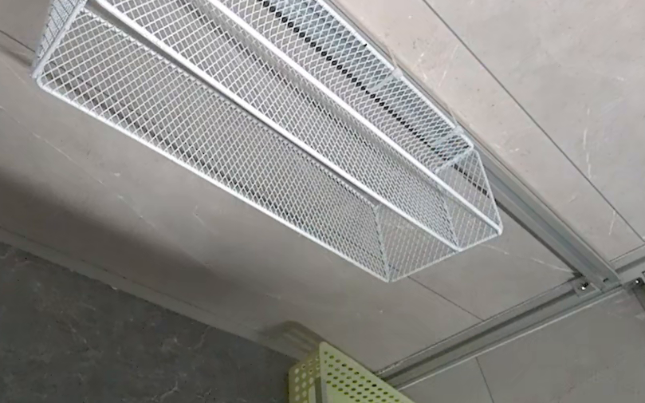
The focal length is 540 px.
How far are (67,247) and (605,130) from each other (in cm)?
66.7

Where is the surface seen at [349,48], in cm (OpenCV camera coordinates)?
(1.9, -13.1, 52.2)

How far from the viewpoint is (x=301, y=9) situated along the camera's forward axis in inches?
19.03

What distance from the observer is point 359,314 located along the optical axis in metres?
0.917

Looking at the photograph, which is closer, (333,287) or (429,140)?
(429,140)

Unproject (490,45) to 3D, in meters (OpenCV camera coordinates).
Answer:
(0.156, -0.142, 0.591)

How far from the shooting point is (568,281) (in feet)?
3.086

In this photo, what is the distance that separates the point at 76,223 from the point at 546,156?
0.589 m

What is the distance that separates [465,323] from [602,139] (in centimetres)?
38.2

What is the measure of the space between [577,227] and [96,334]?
67.3 cm

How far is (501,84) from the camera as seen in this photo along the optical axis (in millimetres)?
631

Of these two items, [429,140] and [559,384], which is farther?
[559,384]

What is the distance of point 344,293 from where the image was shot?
0.868 m

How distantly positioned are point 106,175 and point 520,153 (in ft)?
1.633

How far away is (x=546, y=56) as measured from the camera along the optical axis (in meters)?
0.617

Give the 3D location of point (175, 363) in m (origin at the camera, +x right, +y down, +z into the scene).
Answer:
(-0.199, 0.204, 0.688)

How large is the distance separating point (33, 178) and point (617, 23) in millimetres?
629

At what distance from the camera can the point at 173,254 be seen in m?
0.724

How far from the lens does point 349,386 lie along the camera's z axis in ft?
2.972

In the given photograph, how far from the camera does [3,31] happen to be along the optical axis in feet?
1.500

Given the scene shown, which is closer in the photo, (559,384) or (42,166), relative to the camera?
(42,166)
